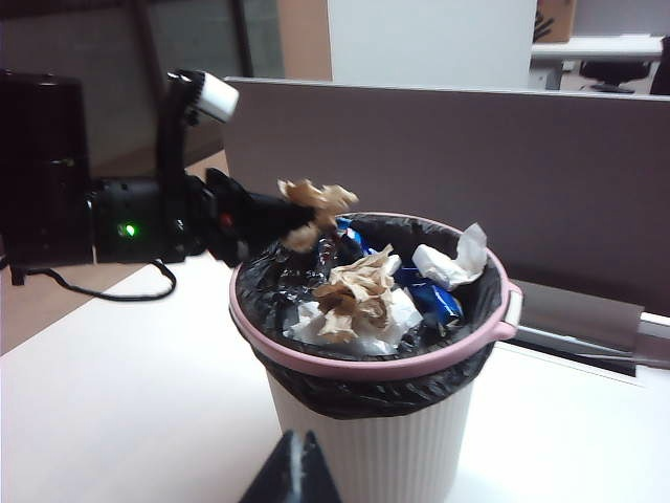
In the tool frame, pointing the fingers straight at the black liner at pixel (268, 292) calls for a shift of 6.8 cm to the left and 19.3 cm down.
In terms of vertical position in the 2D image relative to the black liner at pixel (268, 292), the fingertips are further down.
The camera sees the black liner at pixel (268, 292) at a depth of 45.9 cm.
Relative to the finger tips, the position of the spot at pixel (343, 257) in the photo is higher.
